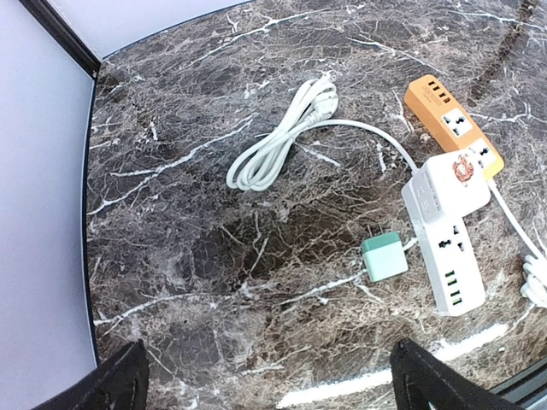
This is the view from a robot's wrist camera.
1. Tell me if the spot at pixel (x=414, y=210) is beyond 700 mm from the camera. Return a boolean.
False
2. Check: the spot at pixel (x=123, y=66) nearer than 240 mm to camera? Return a boolean.
False
3. The spot at pixel (x=326, y=133) or the spot at pixel (x=414, y=272): which one is nearer the camera?
spot at pixel (x=414, y=272)
4. Can you tell me which is farther away, the spot at pixel (x=59, y=88) or the spot at pixel (x=395, y=119)?
spot at pixel (x=59, y=88)
5. Say the depth of the spot at pixel (x=287, y=294). Measure in mm.
311
